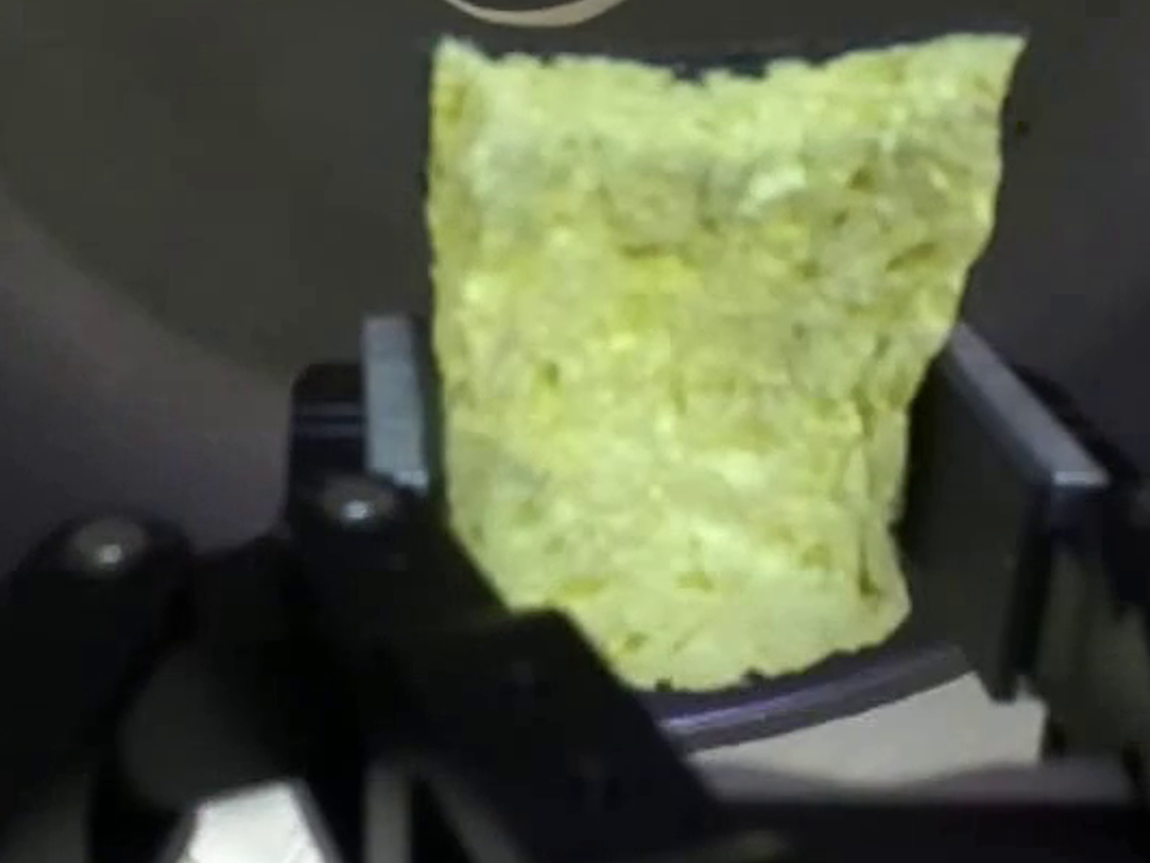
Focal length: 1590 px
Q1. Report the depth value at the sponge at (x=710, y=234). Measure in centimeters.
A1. The camera sees the sponge at (x=710, y=234) at a depth of 14.2 centimeters.

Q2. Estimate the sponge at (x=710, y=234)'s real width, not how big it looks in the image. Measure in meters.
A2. From the image, the width of the sponge at (x=710, y=234) is estimated at 0.048 meters.

